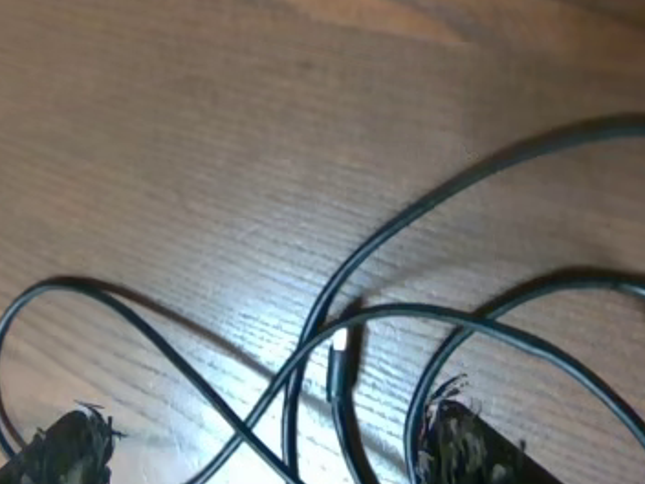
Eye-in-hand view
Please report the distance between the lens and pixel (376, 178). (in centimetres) 21.7 centimetres
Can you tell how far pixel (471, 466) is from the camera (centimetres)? 7.9 centimetres
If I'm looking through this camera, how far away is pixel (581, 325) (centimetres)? 20.6 centimetres
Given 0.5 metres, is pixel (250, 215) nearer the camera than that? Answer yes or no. Yes
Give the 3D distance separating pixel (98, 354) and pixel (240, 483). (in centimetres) 8.4 centimetres
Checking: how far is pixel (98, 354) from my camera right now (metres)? 0.257 metres
